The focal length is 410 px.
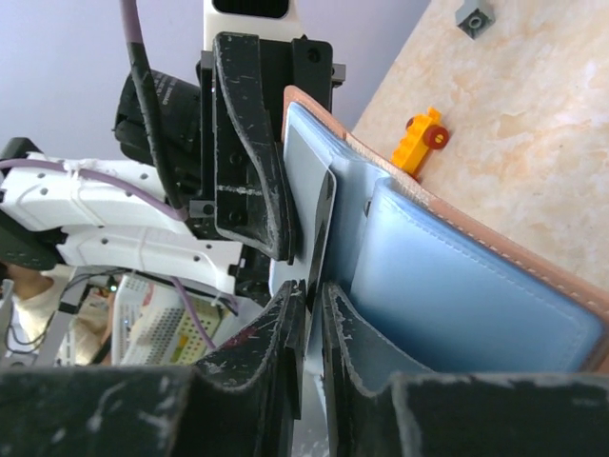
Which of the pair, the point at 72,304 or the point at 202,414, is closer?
the point at 202,414

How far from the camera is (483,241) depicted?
0.091 metres

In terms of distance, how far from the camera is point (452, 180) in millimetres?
444

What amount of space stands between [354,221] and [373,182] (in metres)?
0.015

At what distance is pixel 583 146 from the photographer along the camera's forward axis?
0.321 meters

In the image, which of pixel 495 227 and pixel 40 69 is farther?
pixel 40 69

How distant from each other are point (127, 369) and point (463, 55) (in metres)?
0.570

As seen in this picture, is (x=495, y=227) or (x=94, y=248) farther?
(x=94, y=248)

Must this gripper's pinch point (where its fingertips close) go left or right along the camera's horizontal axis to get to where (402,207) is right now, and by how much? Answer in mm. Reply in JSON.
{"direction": "right", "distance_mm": 23}

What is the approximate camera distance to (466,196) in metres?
0.417

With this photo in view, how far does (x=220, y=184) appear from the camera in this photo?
0.705ft

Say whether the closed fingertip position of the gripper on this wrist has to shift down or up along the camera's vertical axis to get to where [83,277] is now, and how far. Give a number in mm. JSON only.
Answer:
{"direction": "down", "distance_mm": 69}

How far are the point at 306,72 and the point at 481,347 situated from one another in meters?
0.162

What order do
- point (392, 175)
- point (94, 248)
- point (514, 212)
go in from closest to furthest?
point (392, 175)
point (514, 212)
point (94, 248)

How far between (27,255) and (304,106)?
411 millimetres

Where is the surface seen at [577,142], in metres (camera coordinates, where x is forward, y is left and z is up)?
(0.328, -0.226, 0.071)

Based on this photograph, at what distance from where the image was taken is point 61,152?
0.686m

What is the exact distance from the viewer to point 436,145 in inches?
18.77

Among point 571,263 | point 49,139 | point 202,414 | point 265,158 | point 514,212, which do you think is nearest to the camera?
point 202,414

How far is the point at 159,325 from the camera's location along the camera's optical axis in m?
0.898

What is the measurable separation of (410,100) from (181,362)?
73.4 cm

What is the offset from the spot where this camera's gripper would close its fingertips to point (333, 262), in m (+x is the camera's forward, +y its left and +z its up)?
(-0.011, -0.007, 0.010)

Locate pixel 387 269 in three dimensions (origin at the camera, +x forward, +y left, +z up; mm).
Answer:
(113, -23, -11)

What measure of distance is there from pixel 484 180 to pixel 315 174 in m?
0.322

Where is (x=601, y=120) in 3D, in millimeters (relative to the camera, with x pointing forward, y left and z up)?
(315, -237, 86)

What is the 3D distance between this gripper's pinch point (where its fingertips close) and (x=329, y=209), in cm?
3.5

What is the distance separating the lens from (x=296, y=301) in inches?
4.82
